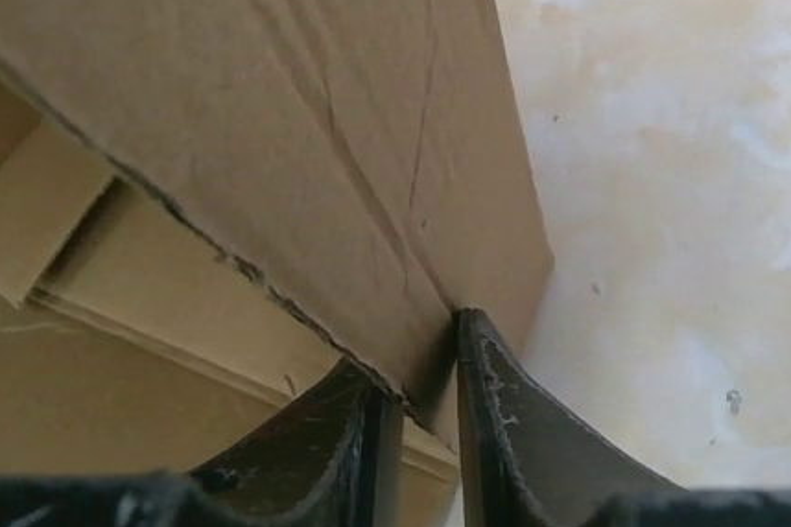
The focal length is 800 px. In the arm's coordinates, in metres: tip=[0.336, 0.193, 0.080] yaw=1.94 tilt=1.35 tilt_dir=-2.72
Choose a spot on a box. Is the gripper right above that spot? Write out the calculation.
Box: at (11, 46)
Where the gripper would land: (432, 327)
Offset right in the picture ≈ -0.009 m
Offset up in the picture ≈ -0.014 m (measured parallel to the ground, though from here the point appears above the landing spot)
Picture right, in the arm's axes = (cos(yaw), sin(yaw)) = (cos(1.94), sin(1.94)) = (-0.361, 0.933)
Picture up, in the arm's axes = (-sin(yaw), cos(yaw)) = (-0.933, -0.361)
Move = offset right × picture right + offset up × picture up = -0.009 × (-0.361, 0.933) + (-0.014) × (-0.933, -0.361) = (0.016, -0.003) m
Target = tip + move = (0.336, 0.193) + (0.016, -0.003) = (0.352, 0.190) m
Distance to move = √(0.016² + (-0.003)²) = 0.016 m
Lined up (within 0.02 m)? 0.016 < 0.02, so yes
